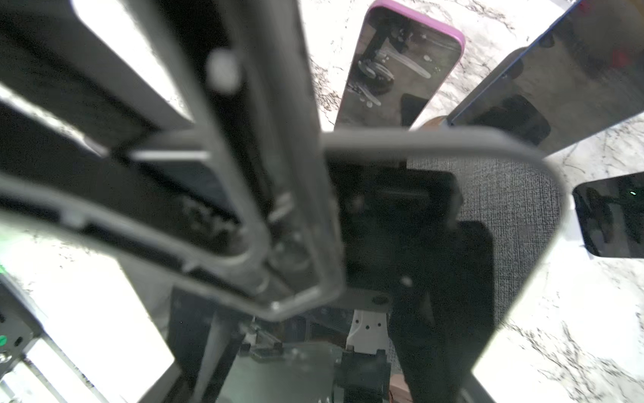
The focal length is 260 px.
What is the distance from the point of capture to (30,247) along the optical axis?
0.934 feet

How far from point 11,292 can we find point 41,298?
0.037 meters

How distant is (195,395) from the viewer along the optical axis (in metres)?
0.064

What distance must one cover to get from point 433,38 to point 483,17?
0.899 ft

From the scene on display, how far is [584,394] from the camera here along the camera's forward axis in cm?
29.7

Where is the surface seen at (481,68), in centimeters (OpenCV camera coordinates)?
(20.9, -16.5, 35.0)

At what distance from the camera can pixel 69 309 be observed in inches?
10.93

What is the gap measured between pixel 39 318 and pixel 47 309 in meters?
0.013

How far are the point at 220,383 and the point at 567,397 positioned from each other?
15.52 inches

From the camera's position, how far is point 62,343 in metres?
0.272

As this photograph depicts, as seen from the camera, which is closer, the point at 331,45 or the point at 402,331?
the point at 402,331

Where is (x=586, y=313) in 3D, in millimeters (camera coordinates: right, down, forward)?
(297, 117, 310)

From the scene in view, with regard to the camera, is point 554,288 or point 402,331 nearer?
point 402,331

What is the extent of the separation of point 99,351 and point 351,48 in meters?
0.463

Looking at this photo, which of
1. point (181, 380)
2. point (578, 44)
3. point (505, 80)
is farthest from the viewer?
point (505, 80)

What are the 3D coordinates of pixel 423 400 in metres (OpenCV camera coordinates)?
(0.025, 0.047, 0.067)

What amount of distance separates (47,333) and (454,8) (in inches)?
25.11

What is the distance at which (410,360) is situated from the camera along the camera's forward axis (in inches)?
2.63

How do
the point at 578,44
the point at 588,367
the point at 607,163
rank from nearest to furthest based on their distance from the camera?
the point at 578,44 < the point at 588,367 < the point at 607,163

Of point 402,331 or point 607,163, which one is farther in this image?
point 607,163

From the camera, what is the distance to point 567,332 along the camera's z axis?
306 millimetres

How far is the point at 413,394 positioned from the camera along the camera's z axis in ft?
0.235

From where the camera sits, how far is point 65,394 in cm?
26.5
